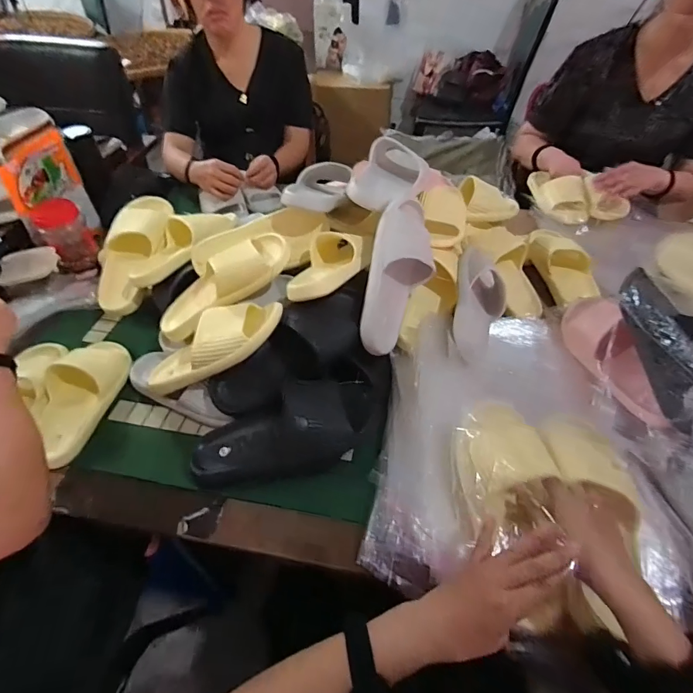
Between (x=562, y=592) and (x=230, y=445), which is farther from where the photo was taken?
(x=230, y=445)

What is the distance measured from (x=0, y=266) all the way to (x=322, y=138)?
94.7cm

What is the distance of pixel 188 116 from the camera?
1.18 metres

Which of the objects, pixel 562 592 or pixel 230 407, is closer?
pixel 562 592

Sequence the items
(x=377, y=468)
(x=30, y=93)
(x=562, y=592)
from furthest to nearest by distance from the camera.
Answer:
(x=30, y=93), (x=377, y=468), (x=562, y=592)

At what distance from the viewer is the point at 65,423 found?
2.065 ft

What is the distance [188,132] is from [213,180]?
1.137 ft

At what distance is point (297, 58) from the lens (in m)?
1.15

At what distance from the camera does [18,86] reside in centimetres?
126.9

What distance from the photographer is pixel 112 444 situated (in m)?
0.61

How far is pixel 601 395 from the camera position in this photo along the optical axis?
0.57 metres

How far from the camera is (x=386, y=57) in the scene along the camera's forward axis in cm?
194.3

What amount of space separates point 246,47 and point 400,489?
3.949ft

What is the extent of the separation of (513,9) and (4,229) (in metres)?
2.12

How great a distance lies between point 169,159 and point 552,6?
1556mm

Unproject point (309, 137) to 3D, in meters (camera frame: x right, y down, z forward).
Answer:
(-0.109, -0.624, 1.228)

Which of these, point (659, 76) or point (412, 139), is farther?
point (412, 139)

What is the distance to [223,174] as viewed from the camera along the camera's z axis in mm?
975

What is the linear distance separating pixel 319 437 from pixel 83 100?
4.810 feet

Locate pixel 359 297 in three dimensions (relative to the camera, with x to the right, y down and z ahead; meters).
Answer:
(0.020, -0.074, 0.623)

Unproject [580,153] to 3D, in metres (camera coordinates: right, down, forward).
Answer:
(0.591, -0.487, 1.038)

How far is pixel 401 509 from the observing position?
0.50m

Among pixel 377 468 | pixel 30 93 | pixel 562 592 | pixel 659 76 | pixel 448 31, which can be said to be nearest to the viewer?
pixel 562 592
